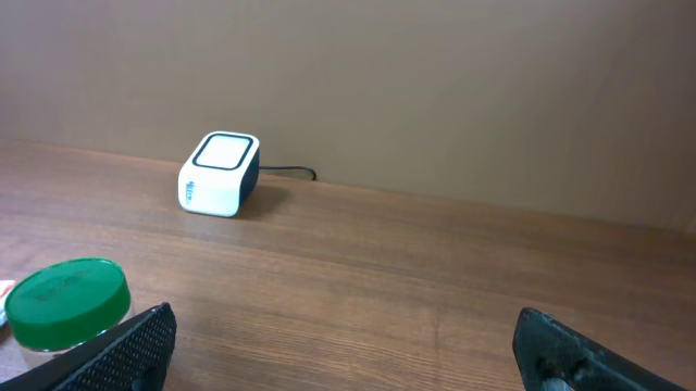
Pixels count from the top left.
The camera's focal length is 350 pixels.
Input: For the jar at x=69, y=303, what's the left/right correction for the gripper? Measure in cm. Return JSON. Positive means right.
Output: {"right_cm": -17.6}
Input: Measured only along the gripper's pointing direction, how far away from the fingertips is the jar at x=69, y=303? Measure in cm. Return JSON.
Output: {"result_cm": 10.0}
